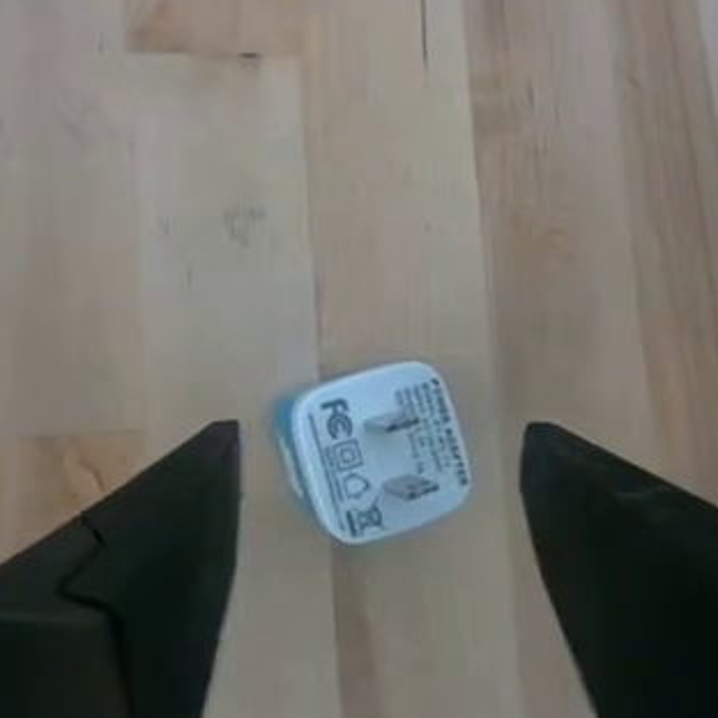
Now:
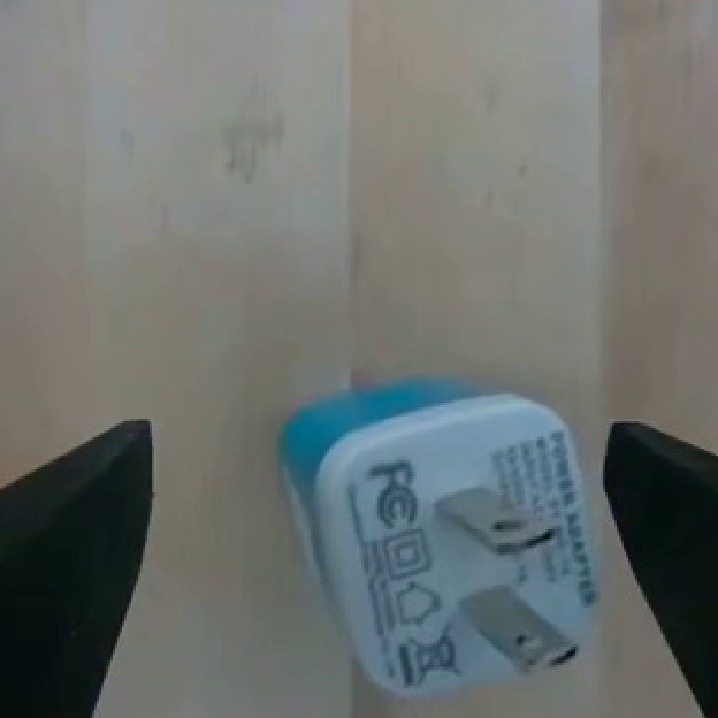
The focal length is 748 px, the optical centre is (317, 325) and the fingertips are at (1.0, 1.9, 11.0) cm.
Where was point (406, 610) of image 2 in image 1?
[349, 490]
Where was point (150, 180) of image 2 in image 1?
[179, 249]
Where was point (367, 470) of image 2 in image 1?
[319, 405]
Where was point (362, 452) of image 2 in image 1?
[315, 396]
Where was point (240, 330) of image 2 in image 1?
[241, 340]
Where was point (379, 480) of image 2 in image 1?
[327, 410]
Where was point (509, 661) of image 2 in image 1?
[414, 519]
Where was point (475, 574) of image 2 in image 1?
[391, 466]
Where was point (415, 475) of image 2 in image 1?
[349, 406]
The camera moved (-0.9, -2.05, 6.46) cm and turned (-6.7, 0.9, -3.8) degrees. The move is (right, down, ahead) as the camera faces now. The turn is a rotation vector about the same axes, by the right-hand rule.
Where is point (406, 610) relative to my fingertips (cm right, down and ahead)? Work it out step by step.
Same point in image 1: (349, 490)
Lens distortion: small
With the camera's turn undone = (349, 490) rotated by (6.7, -0.9, 3.8) degrees = (329, 402)
Shift in y = 402 - 610 = -208 px
Pixels from centre = 402 - 325 = 77 px
Depth = (focal length * move down - pixels from centre * move ahead) / shift = (748 * (-2.05) - 77 * 6.46) / (-208) = (-1533.4 - 497.42) / (-208) = -2030.82 / (-208) = 9.8 cm
Right of the camera = (x - centre x) * depth / focal length = (406 - 317) * 9.8 / 748 = 1.2 cm
Down from the camera = (y - centre y) * depth / focal length = (610 - 325) * 9.8 / 748 = 3.7 cm
From the fingertips = (right, down, depth) - fingertips = (1.2, 3.7, 9.8) - (1.0, 1.9, 11.0) = (0.2, 1.8, -1.2) cm
Between the fingers? maybe
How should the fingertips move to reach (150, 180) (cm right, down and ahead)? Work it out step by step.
Same point in image 1: (179, 249)
Lens distortion: small
With the camera's turn undone = (179, 249) rotated by (6.7, -0.9, 3.8) degrees = (172, 149)
Shift in y = 149 - 180 = -31 px
Pixels from centre = 149 - 325 = -176 px
Depth = (focal length * move down - pixels from centre * move ahead) / shift = (748 * (-2.05) - (-176) * 6.46) / (-31) = (-1533.4 - (-1136.96)) / (-31) = -396.44 / (-31) = 12.8 cm
Right of the camera = (x - centre x) * depth / focal length = (150 - 317) * 12.8 / 748 = -2.9 cm
Down from the camera = (y - centre y) * depth / focal length = (180 - 325) * 12.8 / 748 = -2.5 cm
From the fingertips = (right, down, depth) - fingertips = (-2.9, -2.5, 12.8) - (1.0, 1.9, 11.0) = (-3.9, -4.4, 1.8) cm
Between the fingers? no
